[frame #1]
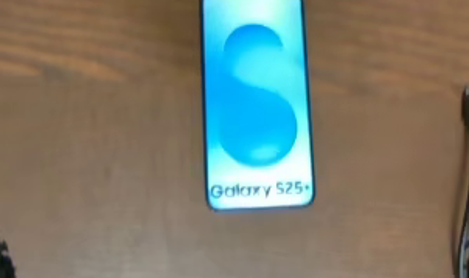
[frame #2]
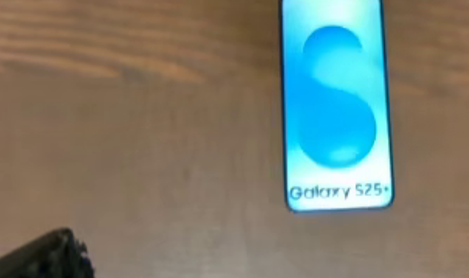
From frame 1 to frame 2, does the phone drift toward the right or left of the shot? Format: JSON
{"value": "right"}
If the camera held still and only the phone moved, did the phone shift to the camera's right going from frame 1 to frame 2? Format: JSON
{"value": "yes"}
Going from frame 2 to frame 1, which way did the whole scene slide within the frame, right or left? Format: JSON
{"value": "left"}
